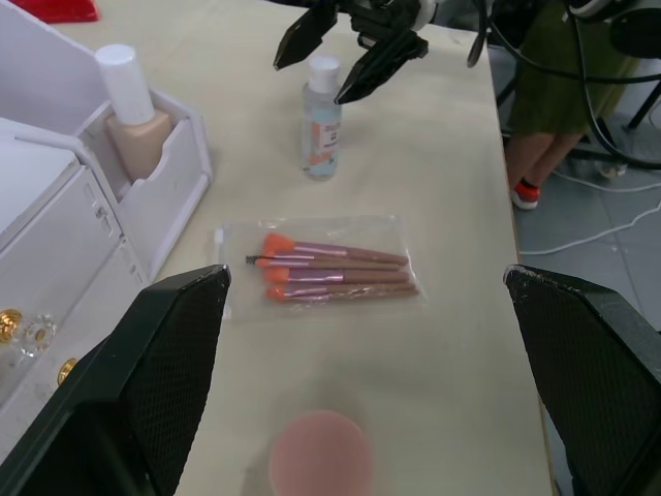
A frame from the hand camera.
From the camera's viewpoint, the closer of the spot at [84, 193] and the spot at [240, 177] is the spot at [84, 193].
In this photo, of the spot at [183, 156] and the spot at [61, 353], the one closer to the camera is the spot at [61, 353].
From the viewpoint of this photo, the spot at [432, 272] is 0.311 metres away.
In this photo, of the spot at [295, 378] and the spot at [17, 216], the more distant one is the spot at [295, 378].
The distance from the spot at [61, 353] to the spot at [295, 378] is 0.126 metres.
